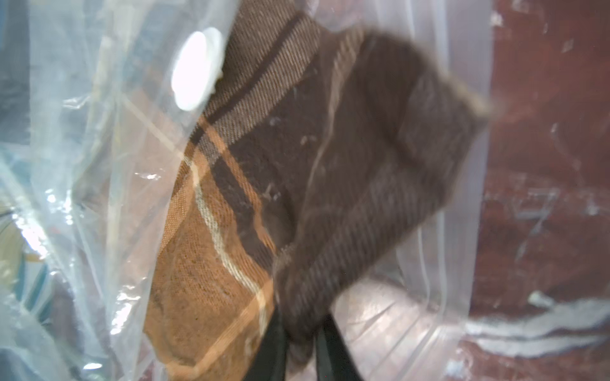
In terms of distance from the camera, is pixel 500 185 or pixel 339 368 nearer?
pixel 339 368

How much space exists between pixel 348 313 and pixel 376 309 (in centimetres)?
2.1

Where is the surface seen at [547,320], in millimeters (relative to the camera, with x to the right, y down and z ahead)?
(121, 60, 104)

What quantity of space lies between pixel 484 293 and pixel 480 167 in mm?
64

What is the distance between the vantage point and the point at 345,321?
0.498ft

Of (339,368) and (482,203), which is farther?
(482,203)

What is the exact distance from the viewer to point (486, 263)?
11.6 cm

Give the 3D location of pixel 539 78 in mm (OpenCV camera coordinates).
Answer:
(122, -52, 109)

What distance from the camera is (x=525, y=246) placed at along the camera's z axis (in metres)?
0.109

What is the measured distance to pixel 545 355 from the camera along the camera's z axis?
0.104 m

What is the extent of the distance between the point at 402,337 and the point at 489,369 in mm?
42

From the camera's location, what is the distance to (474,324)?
0.117 meters

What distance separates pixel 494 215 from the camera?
0.379ft

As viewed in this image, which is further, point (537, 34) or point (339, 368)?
point (537, 34)

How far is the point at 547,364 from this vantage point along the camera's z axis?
0.104 m

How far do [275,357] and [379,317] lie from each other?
0.340 feet

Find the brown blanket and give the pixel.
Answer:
[297, 165]

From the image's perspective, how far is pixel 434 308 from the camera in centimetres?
12.7
